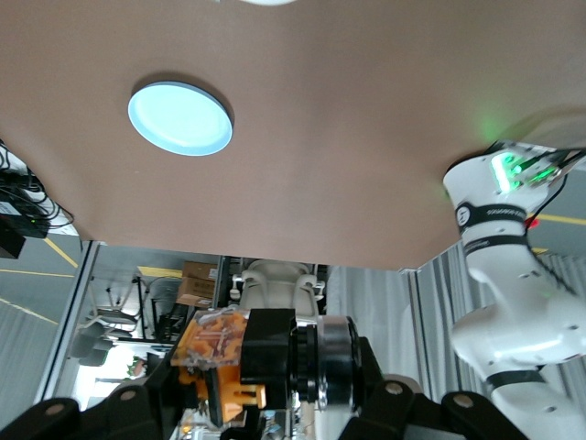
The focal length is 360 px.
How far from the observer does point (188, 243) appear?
3.974 feet

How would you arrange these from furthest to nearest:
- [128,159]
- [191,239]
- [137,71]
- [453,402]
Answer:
[191,239] > [128,159] > [137,71] > [453,402]

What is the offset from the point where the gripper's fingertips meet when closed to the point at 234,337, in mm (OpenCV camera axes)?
(-11, -18, -36)

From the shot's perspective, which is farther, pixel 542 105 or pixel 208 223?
pixel 208 223

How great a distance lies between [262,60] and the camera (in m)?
0.55

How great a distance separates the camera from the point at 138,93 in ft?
1.97

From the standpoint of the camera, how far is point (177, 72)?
57.4cm

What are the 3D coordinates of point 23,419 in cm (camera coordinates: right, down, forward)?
(-7.5, 5.5, 9.8)

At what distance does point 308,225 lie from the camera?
1.05 metres

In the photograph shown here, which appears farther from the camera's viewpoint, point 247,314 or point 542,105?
point 542,105

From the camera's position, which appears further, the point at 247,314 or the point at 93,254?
the point at 93,254

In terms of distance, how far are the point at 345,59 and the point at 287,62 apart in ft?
0.29

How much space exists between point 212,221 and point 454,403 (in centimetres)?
99.4

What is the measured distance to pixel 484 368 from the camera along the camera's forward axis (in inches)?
23.30

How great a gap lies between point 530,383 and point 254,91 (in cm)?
65.3

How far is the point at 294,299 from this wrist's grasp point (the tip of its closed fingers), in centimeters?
183.3

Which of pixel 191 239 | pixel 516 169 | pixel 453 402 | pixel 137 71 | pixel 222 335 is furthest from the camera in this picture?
pixel 191 239

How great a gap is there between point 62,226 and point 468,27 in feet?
3.87

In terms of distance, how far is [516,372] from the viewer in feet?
1.86

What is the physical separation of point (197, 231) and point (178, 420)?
3.367ft

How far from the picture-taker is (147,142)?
73.5cm

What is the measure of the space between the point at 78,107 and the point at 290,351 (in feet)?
2.33

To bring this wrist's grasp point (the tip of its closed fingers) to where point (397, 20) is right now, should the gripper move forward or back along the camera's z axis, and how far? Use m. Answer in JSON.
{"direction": "forward", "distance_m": 0.317}

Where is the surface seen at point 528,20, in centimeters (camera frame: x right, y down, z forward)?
(31.6, -27.1, 47.5)

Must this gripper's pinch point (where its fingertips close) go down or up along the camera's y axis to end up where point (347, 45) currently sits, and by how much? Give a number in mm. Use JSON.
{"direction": "up", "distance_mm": 318}

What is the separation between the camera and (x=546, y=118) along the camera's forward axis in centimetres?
63.3

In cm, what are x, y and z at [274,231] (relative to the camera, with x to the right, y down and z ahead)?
(-6.4, 3.1, 110.2)
